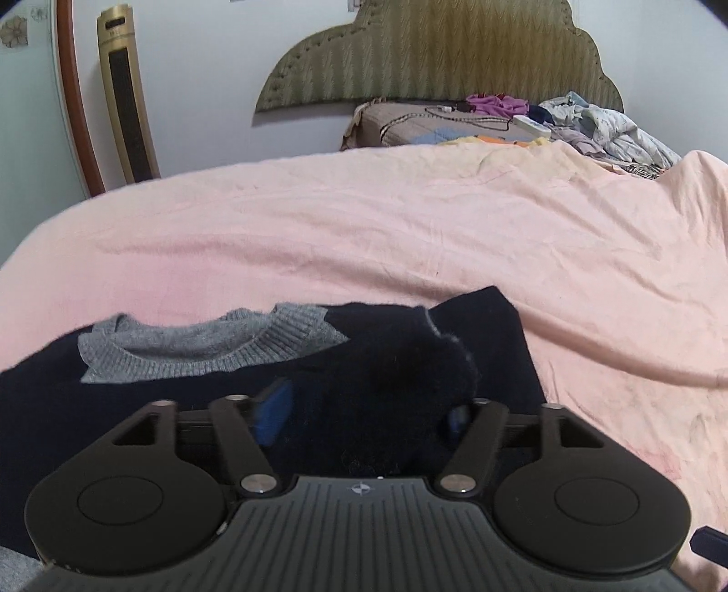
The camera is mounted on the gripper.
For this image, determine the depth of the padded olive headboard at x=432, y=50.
104.3cm from the camera.
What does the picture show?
A dark garment with grey ribbed trim lies on a pink-sheeted bed in front of a black gripper.
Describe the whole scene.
A black gripper is in the foreground, over a dark garment with grey trim on a pink sheet. Behind it are a padded olive headboard and a pile of clothes and fabric. A pale wall and a tall gold and black object stand in the background.
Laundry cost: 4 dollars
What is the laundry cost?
4 dollars
